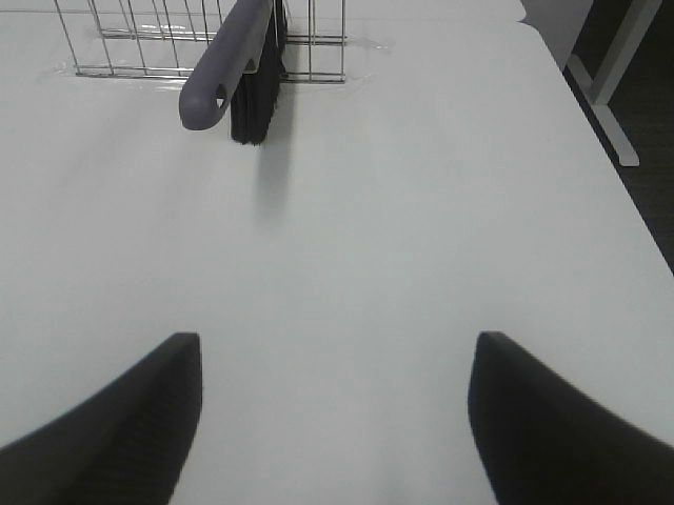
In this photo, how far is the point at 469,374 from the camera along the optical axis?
0.37 m

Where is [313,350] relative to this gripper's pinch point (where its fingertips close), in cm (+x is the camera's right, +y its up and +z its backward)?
(-1.7, -5.3, -26.0)

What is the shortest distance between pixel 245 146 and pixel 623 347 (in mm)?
371

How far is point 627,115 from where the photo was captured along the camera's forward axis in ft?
5.40

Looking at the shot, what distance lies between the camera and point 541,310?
0.41m

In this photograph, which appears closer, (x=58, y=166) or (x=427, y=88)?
(x=58, y=166)

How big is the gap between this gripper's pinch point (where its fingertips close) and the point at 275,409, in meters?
0.25

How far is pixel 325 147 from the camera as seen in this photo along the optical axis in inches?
20.77

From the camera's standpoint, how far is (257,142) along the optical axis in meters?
0.53

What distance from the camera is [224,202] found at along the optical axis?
18.63 inches

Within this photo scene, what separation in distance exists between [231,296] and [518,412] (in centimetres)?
33.3

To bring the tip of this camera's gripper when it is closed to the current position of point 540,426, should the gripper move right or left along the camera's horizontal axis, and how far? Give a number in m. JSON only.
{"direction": "right", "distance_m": 0.033}

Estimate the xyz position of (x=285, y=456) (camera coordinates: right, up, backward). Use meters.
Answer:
(-0.032, -0.139, -0.332)

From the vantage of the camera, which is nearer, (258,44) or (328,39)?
(258,44)

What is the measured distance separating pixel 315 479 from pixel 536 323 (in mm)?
200

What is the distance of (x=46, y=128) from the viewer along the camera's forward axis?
0.53 metres

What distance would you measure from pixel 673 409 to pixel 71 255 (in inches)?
18.10

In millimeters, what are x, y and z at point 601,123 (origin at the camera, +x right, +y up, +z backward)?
(796, 333, -1599)

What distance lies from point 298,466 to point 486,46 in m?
0.55

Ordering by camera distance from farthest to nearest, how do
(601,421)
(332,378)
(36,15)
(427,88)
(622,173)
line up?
(622,173), (36,15), (427,88), (332,378), (601,421)

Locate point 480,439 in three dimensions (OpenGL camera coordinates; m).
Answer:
(0.031, -0.044, -0.114)

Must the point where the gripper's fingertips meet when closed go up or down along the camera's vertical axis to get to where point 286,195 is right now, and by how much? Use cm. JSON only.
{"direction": "up", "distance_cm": 6.7}

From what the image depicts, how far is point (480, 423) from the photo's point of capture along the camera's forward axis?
0.375ft

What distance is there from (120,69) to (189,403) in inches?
22.86

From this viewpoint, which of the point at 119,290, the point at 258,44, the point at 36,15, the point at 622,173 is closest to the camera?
the point at 119,290

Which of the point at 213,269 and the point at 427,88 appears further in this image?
the point at 427,88

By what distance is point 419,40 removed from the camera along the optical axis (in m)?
0.67
